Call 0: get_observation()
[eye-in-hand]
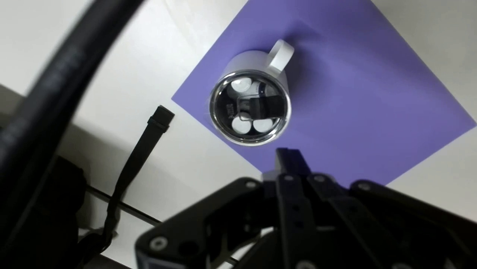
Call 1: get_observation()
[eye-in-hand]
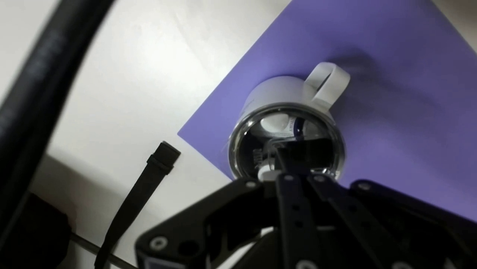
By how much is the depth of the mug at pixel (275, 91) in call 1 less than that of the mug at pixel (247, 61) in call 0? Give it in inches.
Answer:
3.0 inches.
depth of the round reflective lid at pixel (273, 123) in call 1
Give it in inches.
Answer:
8.0 inches.
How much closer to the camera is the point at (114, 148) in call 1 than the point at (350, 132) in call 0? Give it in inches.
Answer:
2.0 inches.
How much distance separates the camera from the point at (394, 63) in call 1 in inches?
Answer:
10.0 inches.
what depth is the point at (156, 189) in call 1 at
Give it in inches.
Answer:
13.9 inches.
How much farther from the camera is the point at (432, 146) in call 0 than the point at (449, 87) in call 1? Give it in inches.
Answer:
5.0 inches.
